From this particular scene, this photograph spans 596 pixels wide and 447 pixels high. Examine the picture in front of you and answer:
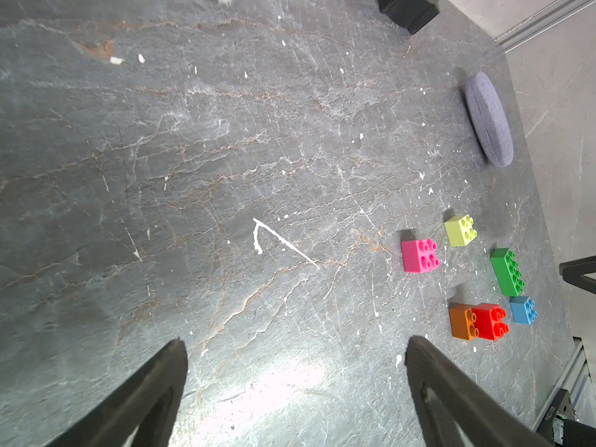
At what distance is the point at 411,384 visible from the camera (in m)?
0.093

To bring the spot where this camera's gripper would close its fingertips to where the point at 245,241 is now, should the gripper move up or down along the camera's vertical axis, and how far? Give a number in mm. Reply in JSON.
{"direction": "up", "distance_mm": 35}

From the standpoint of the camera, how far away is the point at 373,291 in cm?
24.5

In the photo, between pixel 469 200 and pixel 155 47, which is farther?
pixel 469 200

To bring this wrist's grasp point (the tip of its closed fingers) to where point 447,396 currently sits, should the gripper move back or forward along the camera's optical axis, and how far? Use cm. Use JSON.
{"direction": "back", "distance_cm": 2.5}

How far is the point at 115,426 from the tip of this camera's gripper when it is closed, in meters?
0.056

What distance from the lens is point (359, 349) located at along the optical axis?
226 millimetres

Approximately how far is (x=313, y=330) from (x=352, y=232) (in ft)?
0.298

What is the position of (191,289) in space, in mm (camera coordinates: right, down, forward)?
(-66, 38, 157)

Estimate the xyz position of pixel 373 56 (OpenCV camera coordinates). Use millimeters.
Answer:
(92, -192, 301)

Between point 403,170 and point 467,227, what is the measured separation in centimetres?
12.1

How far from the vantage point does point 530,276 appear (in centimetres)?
49.8

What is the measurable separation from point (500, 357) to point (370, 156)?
35.0 centimetres

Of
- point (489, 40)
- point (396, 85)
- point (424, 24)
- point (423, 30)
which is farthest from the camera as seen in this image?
point (489, 40)

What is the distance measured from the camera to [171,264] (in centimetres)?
15.2

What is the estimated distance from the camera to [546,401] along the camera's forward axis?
443mm

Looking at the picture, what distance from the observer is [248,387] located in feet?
0.554

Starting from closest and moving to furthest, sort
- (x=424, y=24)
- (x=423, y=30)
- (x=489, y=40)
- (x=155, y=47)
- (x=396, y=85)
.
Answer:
1. (x=155, y=47)
2. (x=396, y=85)
3. (x=424, y=24)
4. (x=423, y=30)
5. (x=489, y=40)

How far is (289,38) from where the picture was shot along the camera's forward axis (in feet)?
0.753

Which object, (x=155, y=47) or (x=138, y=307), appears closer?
(x=138, y=307)

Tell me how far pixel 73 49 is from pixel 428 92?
406mm

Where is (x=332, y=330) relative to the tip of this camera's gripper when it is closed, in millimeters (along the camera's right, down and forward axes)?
(29, 37, 115)

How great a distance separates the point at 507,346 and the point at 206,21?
548 millimetres

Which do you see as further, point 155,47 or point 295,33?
point 295,33

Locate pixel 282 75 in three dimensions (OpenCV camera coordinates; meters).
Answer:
(-0.014, -0.123, 0.218)

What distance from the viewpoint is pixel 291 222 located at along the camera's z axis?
20.3 cm

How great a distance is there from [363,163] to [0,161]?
0.848 feet
